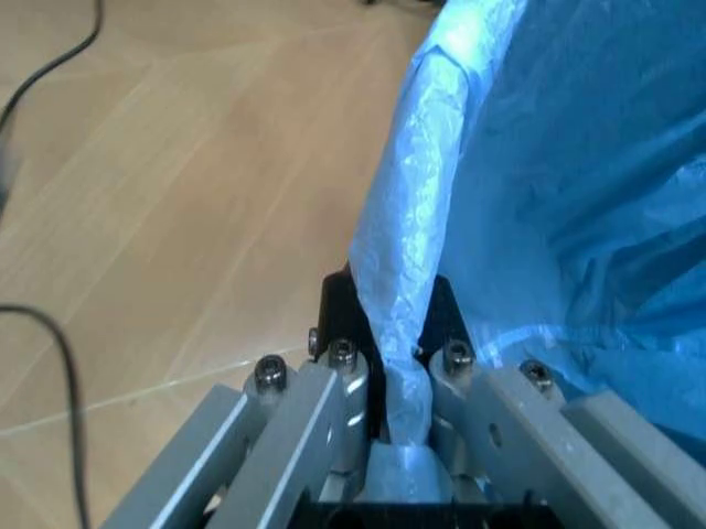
Q: So how far away from us is the surface at (234, 371) in this picture? I need it in inches.
A: around 16.9 inches
Q: Could you work out the distance between the surface at (103, 289) and the surface at (266, 185)? I need it in inches.
A: around 9.0 inches
Q: How far does the surface at (44, 190) lie from the point of view of this shot? I need it in inches.
A: around 19.2 inches
Q: quick check: the surface at (266, 185) or the surface at (535, 300) closer to cam?
A: the surface at (535, 300)
Q: Could you tell me how far apart the surface at (318, 30) and the surface at (234, 371) really are? I need it in inches.
A: around 17.4 inches
Q: Between the surface at (44, 190) and the surface at (88, 106), how far is it? I need it in inches.
A: around 4.6 inches
Q: Depth to the surface at (318, 30), please. I need it in inches.
A: around 23.8 inches
